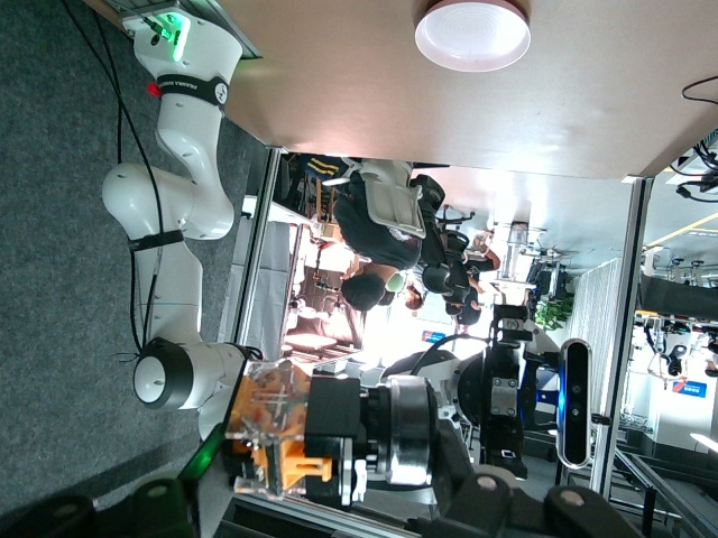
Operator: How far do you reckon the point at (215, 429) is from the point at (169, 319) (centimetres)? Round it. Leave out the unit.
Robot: 58
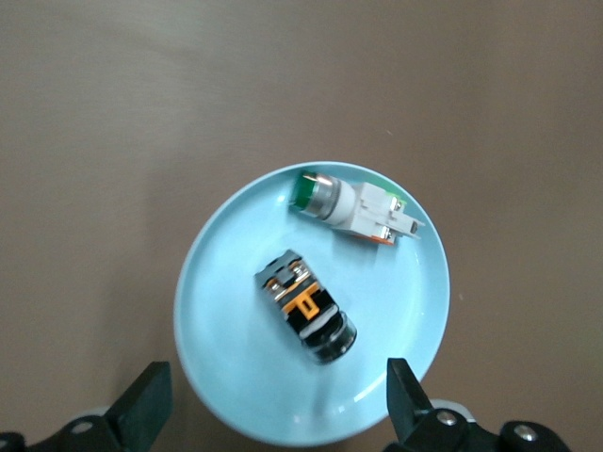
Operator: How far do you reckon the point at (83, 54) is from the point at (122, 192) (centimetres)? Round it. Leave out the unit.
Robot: 8
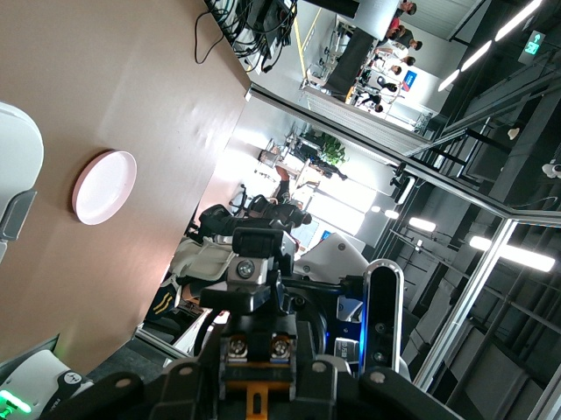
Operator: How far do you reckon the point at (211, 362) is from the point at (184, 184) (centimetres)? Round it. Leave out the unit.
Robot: 116
